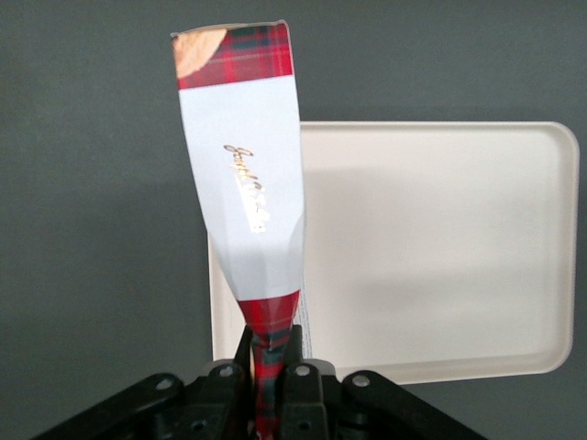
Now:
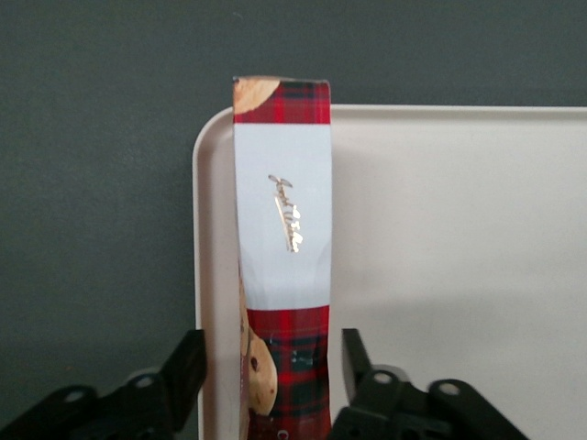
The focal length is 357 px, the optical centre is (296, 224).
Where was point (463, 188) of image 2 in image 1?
[374, 183]
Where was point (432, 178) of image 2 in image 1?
[354, 176]
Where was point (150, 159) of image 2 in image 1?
[176, 165]
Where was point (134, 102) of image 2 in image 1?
[164, 128]
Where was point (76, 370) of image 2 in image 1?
[135, 292]
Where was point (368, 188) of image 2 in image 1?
[312, 183]
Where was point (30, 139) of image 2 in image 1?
[101, 153]
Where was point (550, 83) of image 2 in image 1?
[434, 114]
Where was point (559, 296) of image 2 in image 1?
[432, 251]
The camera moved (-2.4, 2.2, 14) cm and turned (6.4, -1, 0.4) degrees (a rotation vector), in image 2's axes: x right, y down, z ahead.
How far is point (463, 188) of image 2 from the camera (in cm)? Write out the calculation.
Same point in image 1: (374, 183)
Lens distortion: small
Corrected for the turn = (374, 183) rotated by (-6.4, 1, -0.4) degrees = (380, 222)
Shift in x = 380 - 463 = -83 px
Pixels from centre = 380 - 296 = 84 px
Depth = (focal length * move right - pixels from centre * move ahead) / shift = (357 * (-2.4) - 84 * 14) / (-83) = (-856.8 - 1176) / (-83) = -2032.8 / (-83) = 24.5 cm
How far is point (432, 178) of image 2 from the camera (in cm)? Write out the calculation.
Same point in image 1: (354, 176)
Lens distortion: small
Corrected for the turn = (354, 176) rotated by (-6.4, 1, -0.4) degrees = (360, 216)
Shift in x = 360 - 432 = -72 px
Pixels from centre = 360 - 296 = 64 px
Depth = (focal length * move right - pixels from centre * move ahead) / shift = (357 * (-2.4) - 64 * 14) / (-72) = (-856.8 - 896) / (-72) = -1752.8 / (-72) = 24.3 cm
